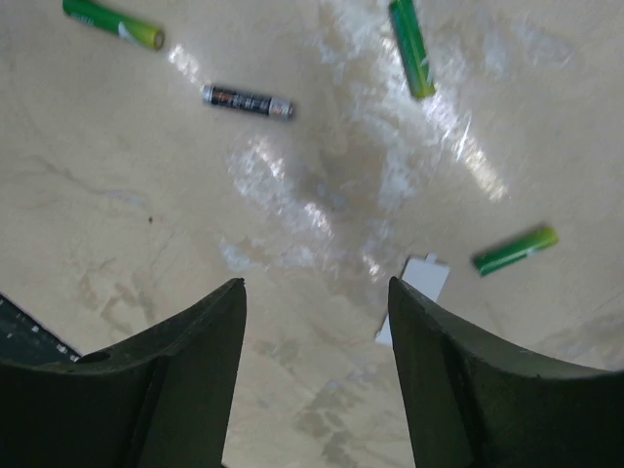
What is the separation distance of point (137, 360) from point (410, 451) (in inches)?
10.53

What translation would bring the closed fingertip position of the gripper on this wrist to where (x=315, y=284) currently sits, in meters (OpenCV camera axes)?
(-0.001, 0.008, 0.079)

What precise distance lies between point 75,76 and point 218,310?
0.161 metres

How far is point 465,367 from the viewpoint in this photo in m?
0.069

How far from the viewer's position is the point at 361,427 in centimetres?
27.3

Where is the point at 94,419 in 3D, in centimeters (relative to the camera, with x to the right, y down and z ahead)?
(-3.2, 2.5, 5.3)

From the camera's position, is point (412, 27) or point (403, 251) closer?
point (412, 27)

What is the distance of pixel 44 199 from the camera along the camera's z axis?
0.716 feet

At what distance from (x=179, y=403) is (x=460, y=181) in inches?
6.64

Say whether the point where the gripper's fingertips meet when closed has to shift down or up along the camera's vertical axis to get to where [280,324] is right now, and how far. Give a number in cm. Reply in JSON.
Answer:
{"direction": "down", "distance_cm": 3.5}

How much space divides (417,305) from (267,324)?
15.0 cm

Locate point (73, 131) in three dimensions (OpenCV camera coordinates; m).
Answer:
(-0.130, -0.058, 0.201)

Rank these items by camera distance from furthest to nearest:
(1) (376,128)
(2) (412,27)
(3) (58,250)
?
(3) (58,250) → (1) (376,128) → (2) (412,27)

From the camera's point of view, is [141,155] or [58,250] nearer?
[141,155]

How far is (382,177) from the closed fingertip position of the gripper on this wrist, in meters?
0.079

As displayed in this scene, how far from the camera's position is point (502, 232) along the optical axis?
20.7cm

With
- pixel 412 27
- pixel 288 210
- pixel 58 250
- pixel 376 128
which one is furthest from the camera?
pixel 58 250

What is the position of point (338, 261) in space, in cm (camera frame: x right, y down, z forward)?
(1.1, 1.3, 22.1)

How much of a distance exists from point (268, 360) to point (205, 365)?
0.544ft

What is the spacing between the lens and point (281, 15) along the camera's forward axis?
0.567 ft

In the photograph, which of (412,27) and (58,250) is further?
(58,250)

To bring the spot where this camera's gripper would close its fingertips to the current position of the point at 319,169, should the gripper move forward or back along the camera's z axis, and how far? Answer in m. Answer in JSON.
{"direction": "forward", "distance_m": 0.051}

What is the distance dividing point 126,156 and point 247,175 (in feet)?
0.217

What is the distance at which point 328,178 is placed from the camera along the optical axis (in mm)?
202

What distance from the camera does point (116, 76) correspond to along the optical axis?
0.618 ft

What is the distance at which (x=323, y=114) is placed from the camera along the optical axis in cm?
18.9

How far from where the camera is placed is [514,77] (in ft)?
0.578
